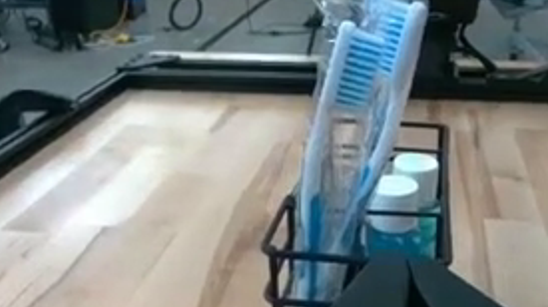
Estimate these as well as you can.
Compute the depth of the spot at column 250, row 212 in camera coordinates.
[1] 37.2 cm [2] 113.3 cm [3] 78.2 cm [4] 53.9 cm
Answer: 4
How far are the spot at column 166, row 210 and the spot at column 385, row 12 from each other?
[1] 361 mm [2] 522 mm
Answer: 1
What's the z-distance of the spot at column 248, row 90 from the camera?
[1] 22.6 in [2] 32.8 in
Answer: 2
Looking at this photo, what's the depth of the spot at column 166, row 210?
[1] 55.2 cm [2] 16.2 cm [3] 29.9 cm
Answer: 1
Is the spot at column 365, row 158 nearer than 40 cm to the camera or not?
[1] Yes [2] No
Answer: 1
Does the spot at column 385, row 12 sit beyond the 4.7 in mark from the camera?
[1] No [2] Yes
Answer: 2
